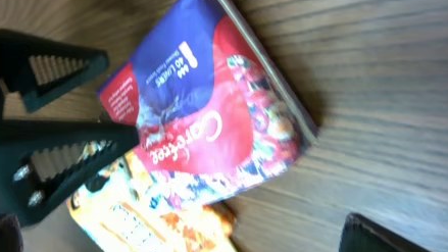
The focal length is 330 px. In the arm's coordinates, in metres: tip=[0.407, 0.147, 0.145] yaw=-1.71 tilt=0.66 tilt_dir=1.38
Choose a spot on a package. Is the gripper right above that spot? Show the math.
Package: pixel (198, 89)
Going straight down, the gripper lands at: (331, 90)
Gap right in the picture ≈ -0.062 m
Gap up in the picture ≈ 0.002 m
Picture right, in the arm's axes = (cos(yaw), sin(yaw)) = (cos(-1.71), sin(-1.71)) = (-0.139, -0.990)
Picture up, in the arm's axes = (-sin(yaw), cos(yaw)) = (0.990, -0.139)
Move = gap right × picture right + gap up × picture up = -0.062 × (-0.139, -0.990) + 0.002 × (0.990, -0.139) = (0.011, 0.061) m
New position = tip + move = (0.407, 0.147) + (0.011, 0.061) = (0.418, 0.208) m
Length of the move = √(0.011² + 0.061²) = 0.062 m
Lined up (within 0.02 m)? 0.062 ≥ 0.02, so no
